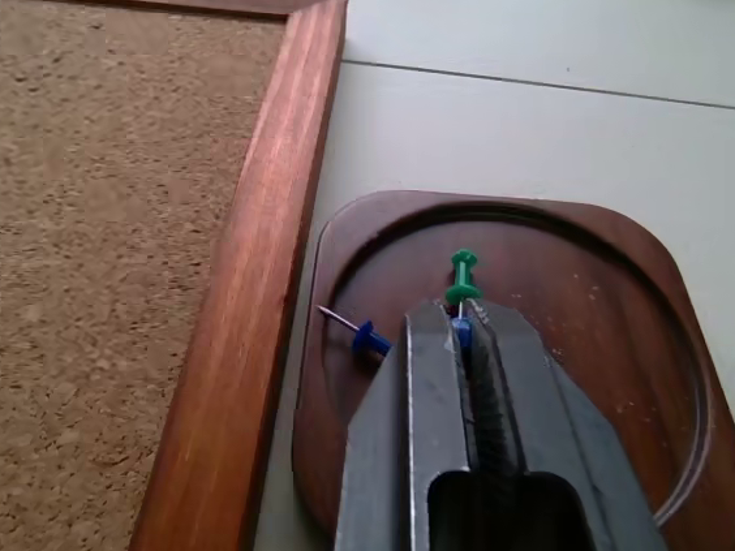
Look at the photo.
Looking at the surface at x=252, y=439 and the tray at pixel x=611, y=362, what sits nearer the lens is the surface at x=252, y=439.
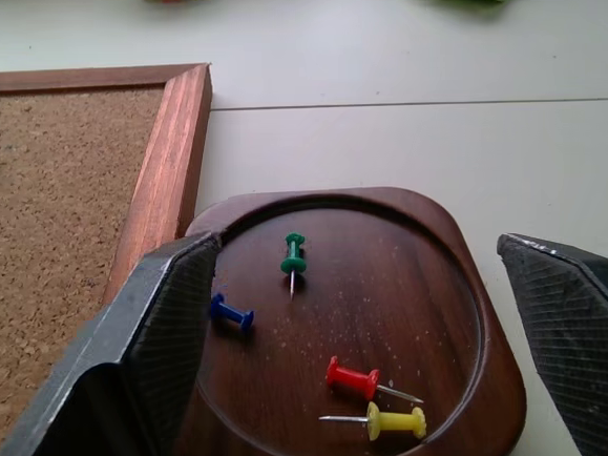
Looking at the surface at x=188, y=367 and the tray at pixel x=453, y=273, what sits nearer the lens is the surface at x=188, y=367.
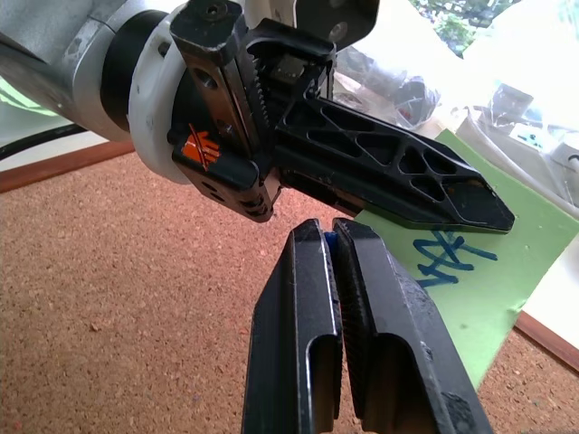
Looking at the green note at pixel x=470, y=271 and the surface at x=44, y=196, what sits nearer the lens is the green note at pixel x=470, y=271.
